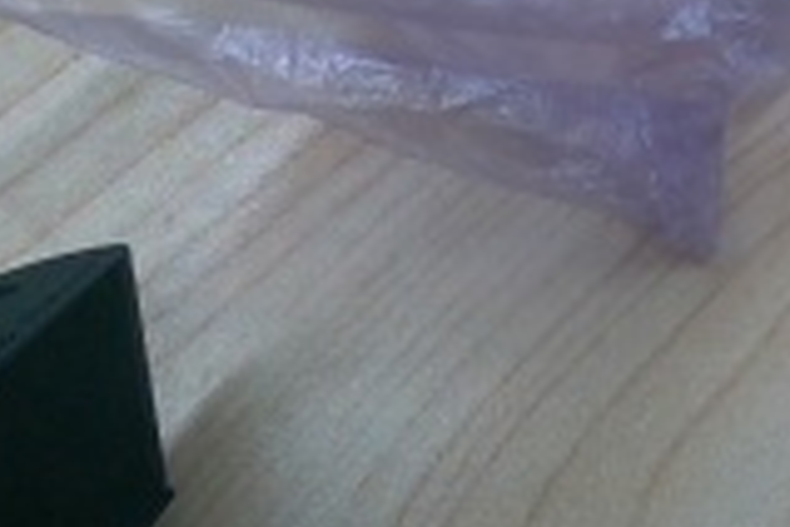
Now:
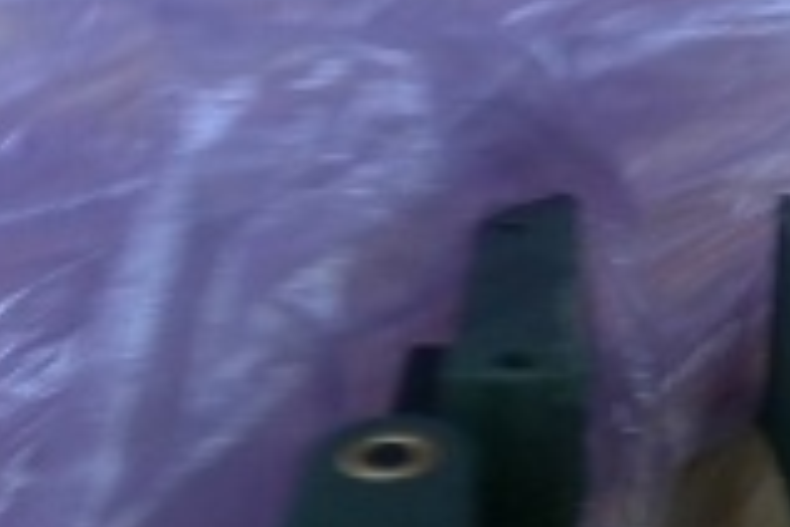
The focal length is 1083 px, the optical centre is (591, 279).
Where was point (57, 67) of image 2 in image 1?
out of view
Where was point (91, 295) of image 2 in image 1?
out of view
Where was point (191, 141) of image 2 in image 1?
out of view
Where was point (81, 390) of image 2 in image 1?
out of view
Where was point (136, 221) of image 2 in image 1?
out of view
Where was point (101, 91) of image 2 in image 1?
out of view
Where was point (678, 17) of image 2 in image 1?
out of view
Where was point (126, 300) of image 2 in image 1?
out of view
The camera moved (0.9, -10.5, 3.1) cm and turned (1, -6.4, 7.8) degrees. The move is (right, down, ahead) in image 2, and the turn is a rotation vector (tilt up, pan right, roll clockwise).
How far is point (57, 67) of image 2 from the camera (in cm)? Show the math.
In image 1: out of view, so can't triangulate
Depth ≈ 14.1 cm
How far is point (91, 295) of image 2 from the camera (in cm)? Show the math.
In image 1: out of view, so can't triangulate
Depth ≈ 11.8 cm
